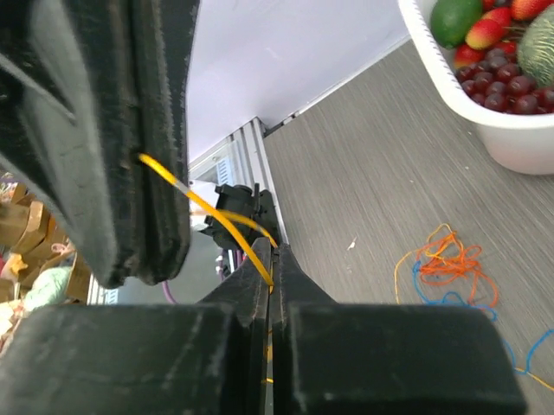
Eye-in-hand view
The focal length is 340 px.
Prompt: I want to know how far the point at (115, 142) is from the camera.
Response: 66 mm

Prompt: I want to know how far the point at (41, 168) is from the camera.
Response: 83 mm

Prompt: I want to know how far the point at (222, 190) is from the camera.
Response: 484 mm

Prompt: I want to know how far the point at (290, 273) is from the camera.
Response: 103 mm

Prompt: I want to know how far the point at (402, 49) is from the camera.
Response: 610 mm

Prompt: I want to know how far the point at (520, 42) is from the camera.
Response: 391 mm

